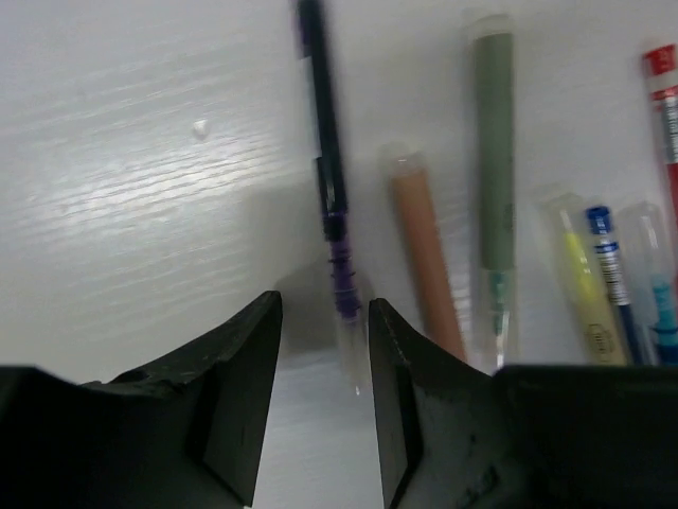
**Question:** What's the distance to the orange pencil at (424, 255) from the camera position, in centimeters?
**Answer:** 14.5 cm

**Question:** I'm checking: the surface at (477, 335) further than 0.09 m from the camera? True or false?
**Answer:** true

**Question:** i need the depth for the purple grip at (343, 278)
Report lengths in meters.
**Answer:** 0.146 m

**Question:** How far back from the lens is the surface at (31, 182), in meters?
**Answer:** 0.137 m

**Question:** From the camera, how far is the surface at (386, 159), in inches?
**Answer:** 5.5 in

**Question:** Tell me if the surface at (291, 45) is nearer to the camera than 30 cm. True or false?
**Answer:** true

